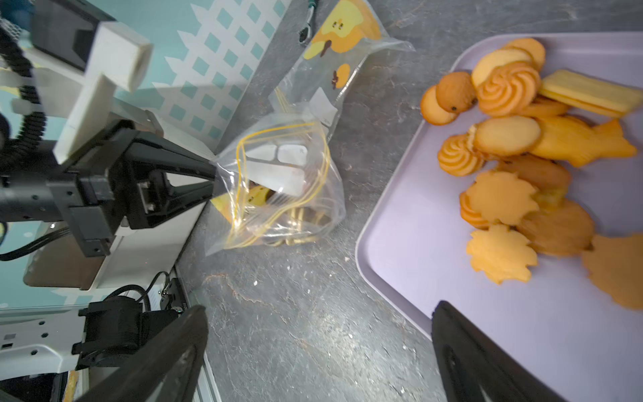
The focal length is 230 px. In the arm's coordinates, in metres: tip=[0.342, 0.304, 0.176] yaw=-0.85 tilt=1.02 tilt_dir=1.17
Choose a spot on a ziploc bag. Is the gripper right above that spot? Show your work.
Ziploc bag: at (351, 35)
Where the gripper would land: (413, 310)
Error right in the image ~ -0.012 m
Error up in the image ~ 0.297 m
Image right, in the arm's axes = (cos(yaw), sin(yaw)) = (cos(-0.85), sin(-0.85)) = (0.660, -0.751)
Image up, in the arm's axes = (-sin(yaw), cos(yaw)) = (0.751, 0.660)
Move = error right * image right + error up * image up = -0.012 * (0.660, -0.751) + 0.297 * (0.751, 0.660) = (0.215, 0.205) m
Goal = tip + move = (0.342, 0.304) + (0.215, 0.205) = (0.557, 0.509) m
Distance to move = sqrt(0.215**2 + 0.205**2) = 0.297 m
Lined up (within 0.02 m)? 0.297 >= 0.02, so no
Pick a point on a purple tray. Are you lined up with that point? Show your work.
Purple tray: at (559, 325)
Where the gripper would land: (413, 310)
Error right in the image ~ 0.098 m
Error up in the image ~ -0.007 m
Image right, in the arm's axes = (cos(yaw), sin(yaw)) = (cos(-0.85), sin(-0.85)) = (0.660, -0.751)
Image up, in the arm's axes = (-sin(yaw), cos(yaw)) = (0.751, 0.660)
Move = error right * image right + error up * image up = 0.098 * (0.660, -0.751) + (-0.007) * (0.751, 0.660) = (0.059, -0.078) m
Goal = tip + move = (0.342, 0.304) + (0.059, -0.078) = (0.401, 0.226) m
Distance to move = sqrt(0.059**2 + (-0.078)**2) = 0.098 m
Lined up (within 0.02 m)? 0.098 >= 0.02, so no
